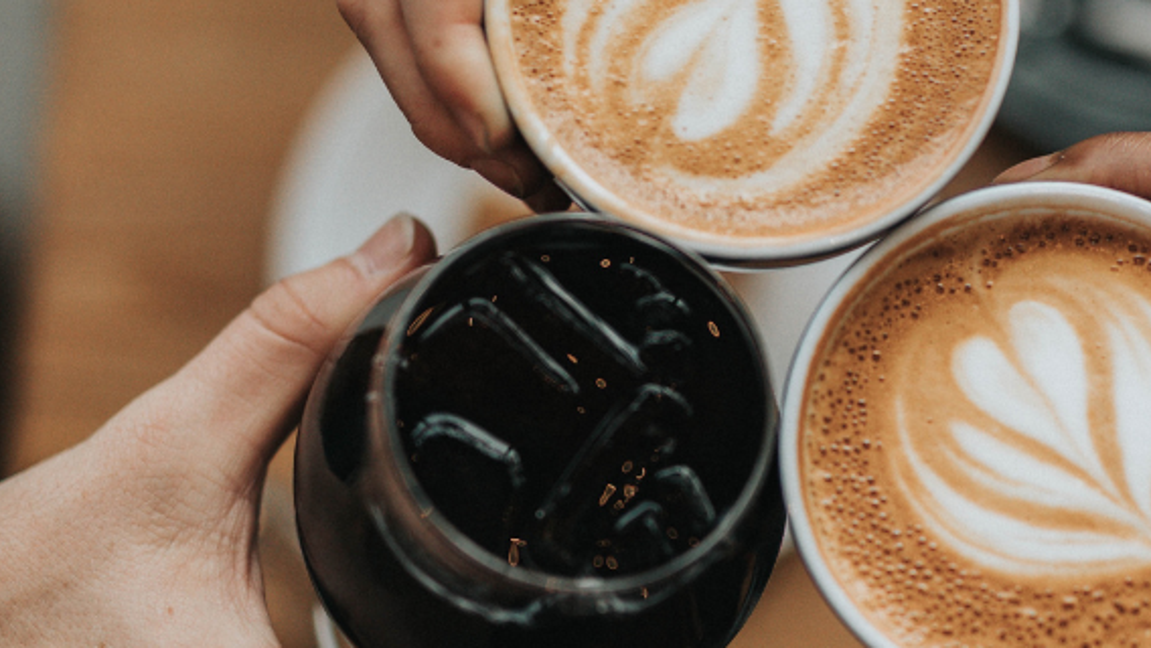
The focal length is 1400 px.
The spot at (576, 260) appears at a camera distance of 27.4 cm.
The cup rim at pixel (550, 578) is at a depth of 24.0 cm.
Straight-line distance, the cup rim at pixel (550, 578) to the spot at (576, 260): 6.5 cm.
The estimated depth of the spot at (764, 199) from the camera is 30.1 cm.
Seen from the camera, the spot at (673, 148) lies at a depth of 30.4 cm.
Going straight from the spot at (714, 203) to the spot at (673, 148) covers 1.5 cm.
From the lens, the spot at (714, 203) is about 30.1 cm away.
